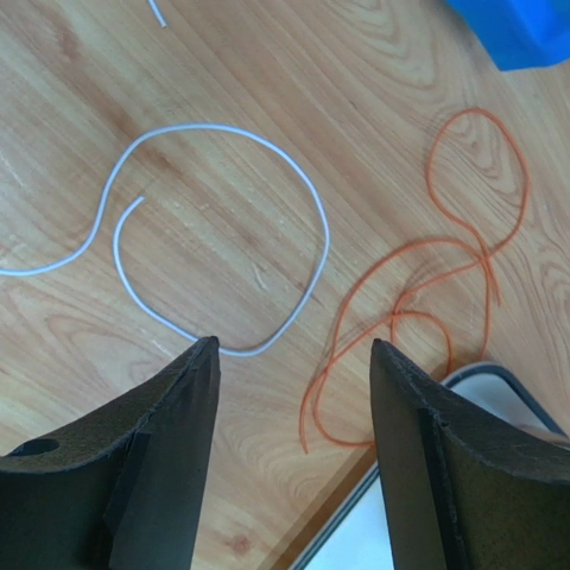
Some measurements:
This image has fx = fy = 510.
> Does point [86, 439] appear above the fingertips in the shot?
No.
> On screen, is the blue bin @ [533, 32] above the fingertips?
Yes.
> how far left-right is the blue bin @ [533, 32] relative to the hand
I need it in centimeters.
Roughly 10.2 cm to the right for the blue bin @ [533, 32].
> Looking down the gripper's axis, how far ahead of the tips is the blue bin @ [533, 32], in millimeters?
About 145 mm.
